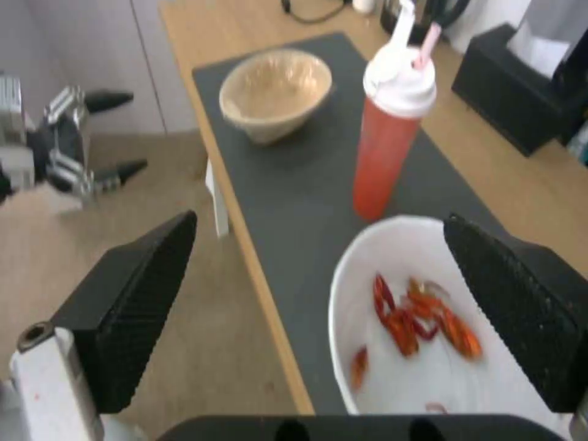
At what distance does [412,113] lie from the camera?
1.142ft

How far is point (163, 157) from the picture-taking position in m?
1.580

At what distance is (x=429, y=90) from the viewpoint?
1.166 feet

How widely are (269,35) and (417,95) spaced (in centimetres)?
51.2

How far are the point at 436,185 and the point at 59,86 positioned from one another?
62.73 inches

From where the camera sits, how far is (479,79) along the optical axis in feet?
2.062

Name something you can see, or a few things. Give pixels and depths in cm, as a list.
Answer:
- white bowl (429, 368): 39.5 cm

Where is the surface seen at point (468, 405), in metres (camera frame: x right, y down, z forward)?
(0.217, 0.174, 0.368)

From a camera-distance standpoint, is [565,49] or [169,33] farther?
[169,33]

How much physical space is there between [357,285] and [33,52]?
4.953 feet

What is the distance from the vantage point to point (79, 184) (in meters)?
0.355

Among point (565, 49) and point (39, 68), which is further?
point (39, 68)

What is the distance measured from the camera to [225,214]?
1.301 m

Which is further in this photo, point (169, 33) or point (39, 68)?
point (39, 68)

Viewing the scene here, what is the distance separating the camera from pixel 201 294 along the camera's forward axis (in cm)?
123.8

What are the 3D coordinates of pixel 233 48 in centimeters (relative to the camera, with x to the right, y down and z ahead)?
(-14.8, -30.7, 70.9)

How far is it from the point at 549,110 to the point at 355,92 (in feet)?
1.175

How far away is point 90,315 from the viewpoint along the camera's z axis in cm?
7.0
